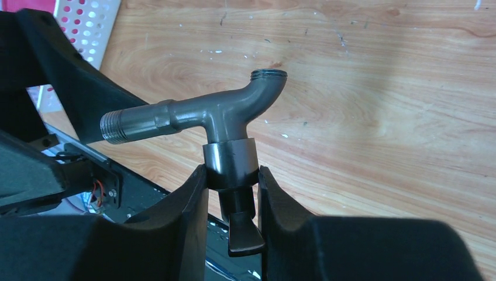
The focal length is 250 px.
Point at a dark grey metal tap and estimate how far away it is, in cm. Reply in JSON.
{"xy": [221, 111], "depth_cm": 13.0}
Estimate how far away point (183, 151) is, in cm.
34.9
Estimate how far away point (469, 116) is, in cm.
18.3
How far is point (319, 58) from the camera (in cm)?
23.3
